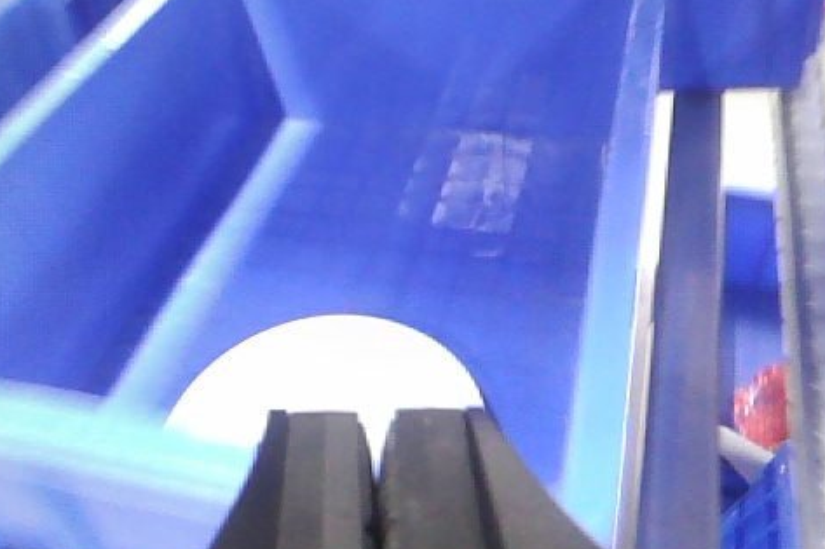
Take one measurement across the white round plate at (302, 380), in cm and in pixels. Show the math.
Actual size ≈ 17.6 cm
Edge pixels: (200, 371), (480, 396)
Size in the image = √((480 − 200)² + (396 − 371)²) = 281 px
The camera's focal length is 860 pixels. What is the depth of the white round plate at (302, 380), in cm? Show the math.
Distance = focal length × actual size ÷ size in the image = 860 × 17.6 ÷ 281 = 53.9 cm
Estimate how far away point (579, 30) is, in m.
0.650
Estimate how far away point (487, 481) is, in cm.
9.7
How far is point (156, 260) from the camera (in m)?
0.632
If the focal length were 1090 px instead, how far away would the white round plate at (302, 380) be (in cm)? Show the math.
Distance = focal length × actual size ÷ size in the image = 1090 × 17.6 ÷ 281 = 68.3 cm
